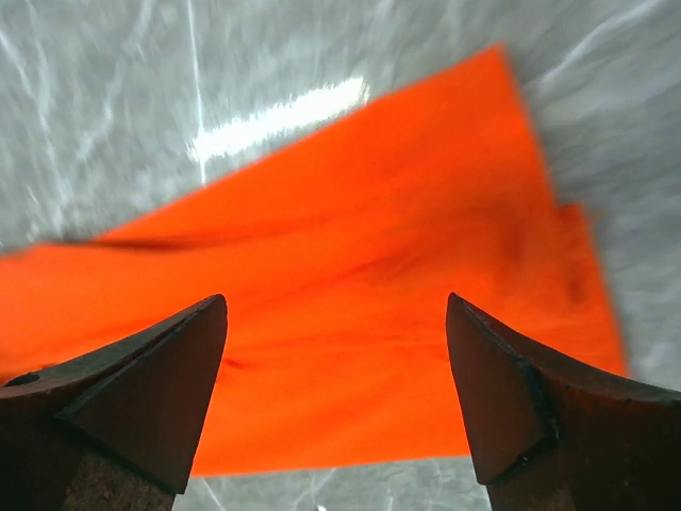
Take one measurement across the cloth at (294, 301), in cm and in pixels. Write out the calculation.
True size ≈ 19.0 cm
Opposite edges: (240, 173), (364, 463)
Size in pixels = √((364 − 240)² + (463 − 173)²) = 315 px
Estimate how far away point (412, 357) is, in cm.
22.4
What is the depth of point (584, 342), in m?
0.20
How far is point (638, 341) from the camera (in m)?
0.19
